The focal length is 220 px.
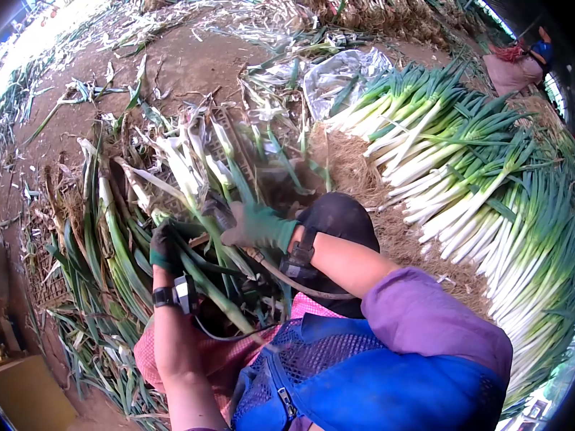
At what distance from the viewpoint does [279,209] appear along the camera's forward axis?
847 millimetres

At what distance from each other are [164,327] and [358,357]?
314 mm

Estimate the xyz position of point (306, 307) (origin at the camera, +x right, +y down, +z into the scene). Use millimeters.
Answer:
(44, 205, 463)

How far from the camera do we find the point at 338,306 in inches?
16.53

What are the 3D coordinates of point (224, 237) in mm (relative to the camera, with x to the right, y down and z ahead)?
(-115, 41, 390)

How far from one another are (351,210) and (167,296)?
376 millimetres

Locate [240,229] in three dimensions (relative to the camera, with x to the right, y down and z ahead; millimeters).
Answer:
(-83, 24, 386)

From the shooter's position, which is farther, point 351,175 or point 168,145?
point 351,175

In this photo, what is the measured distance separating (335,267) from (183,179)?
437 mm

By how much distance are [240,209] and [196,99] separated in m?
0.783

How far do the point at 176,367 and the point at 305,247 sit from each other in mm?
301

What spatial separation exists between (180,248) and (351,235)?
336 millimetres

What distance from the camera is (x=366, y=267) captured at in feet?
1.130

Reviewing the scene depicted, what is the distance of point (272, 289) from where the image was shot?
2.446 feet

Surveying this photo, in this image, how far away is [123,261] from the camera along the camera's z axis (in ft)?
1.492

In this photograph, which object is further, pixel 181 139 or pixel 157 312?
pixel 181 139

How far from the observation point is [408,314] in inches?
8.24

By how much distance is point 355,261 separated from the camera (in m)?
0.352

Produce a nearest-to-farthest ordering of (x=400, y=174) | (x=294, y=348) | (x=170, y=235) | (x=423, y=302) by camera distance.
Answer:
1. (x=423, y=302)
2. (x=294, y=348)
3. (x=170, y=235)
4. (x=400, y=174)

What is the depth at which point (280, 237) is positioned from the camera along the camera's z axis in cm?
36.6

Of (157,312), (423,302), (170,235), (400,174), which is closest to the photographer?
(423,302)

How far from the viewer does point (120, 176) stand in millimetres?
536

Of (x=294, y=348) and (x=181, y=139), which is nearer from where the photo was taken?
(x=294, y=348)
